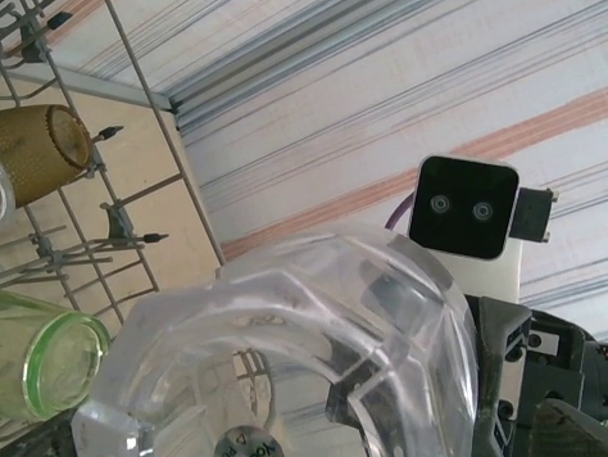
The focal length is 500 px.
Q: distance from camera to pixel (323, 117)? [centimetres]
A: approx. 77.0 cm
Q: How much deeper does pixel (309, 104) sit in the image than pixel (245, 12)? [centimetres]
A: approx. 11.2 cm
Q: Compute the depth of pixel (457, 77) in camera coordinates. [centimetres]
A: approx. 70.2 cm
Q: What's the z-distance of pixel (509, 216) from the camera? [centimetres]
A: approx. 21.5 cm
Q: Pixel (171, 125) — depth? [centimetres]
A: approx. 78.5 cm
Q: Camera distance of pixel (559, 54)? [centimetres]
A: approx. 65.6 cm
